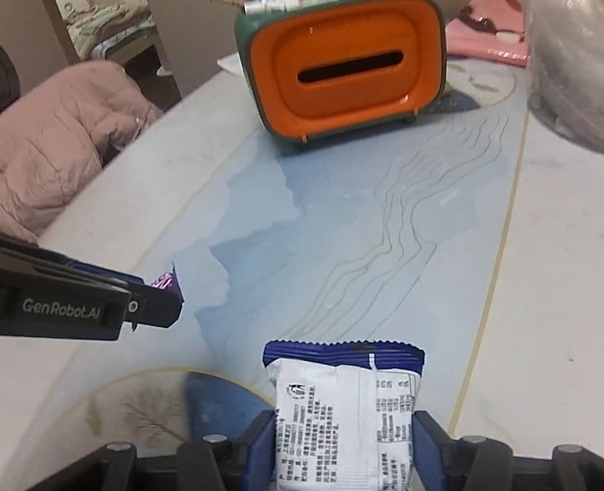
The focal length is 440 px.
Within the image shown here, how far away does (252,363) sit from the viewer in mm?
286

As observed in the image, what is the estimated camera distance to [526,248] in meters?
0.31

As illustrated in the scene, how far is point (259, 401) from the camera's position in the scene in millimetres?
266

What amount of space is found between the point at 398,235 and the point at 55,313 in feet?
0.88

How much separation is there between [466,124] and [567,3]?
17.6 cm

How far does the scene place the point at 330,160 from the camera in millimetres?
430

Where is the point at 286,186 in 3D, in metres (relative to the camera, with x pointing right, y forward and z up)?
(-0.015, 0.414, 0.056)

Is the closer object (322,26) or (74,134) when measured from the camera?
(322,26)

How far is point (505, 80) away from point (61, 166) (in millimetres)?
811

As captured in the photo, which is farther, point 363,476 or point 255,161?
point 255,161

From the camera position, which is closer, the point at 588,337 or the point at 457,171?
the point at 588,337

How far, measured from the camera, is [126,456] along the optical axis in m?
0.08

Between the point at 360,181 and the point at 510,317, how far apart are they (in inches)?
7.36

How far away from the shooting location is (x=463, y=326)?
0.27 m

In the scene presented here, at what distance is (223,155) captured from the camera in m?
0.48

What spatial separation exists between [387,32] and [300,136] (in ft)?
0.44

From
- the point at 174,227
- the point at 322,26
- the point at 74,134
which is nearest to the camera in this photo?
the point at 322,26

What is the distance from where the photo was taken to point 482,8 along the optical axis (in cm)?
63.4

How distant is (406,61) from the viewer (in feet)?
1.30

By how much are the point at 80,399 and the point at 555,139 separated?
50.3 centimetres

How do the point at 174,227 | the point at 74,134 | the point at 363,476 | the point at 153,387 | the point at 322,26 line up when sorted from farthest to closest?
the point at 74,134 → the point at 174,227 → the point at 322,26 → the point at 153,387 → the point at 363,476

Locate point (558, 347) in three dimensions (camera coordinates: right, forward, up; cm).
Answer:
(16.5, 24.4, -6.1)

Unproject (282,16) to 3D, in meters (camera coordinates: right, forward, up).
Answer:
(-0.021, 0.348, 0.201)
